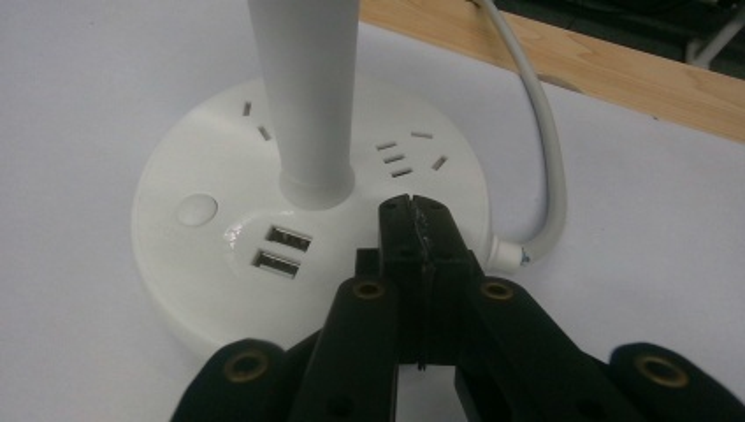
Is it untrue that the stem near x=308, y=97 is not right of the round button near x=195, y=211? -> yes
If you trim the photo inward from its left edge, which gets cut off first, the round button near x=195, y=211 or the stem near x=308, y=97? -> the round button
